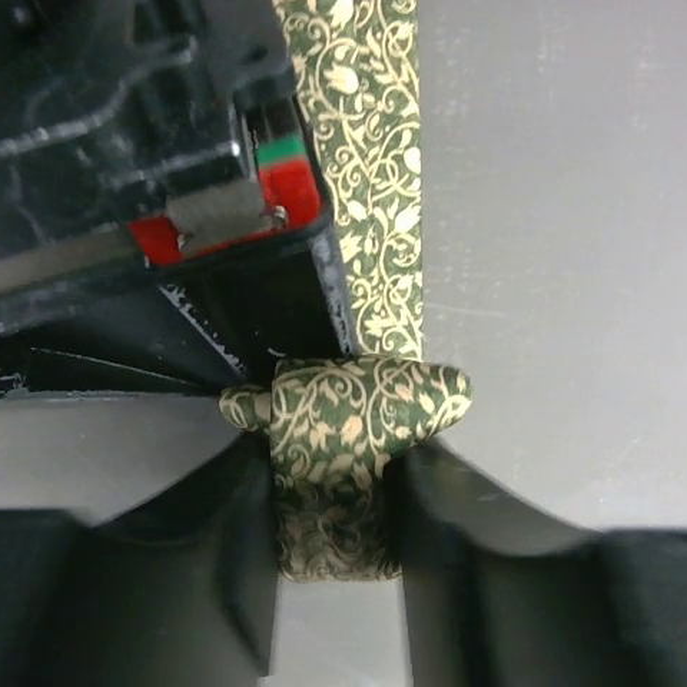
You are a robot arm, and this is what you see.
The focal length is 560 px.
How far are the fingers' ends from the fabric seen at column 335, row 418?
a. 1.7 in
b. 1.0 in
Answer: a
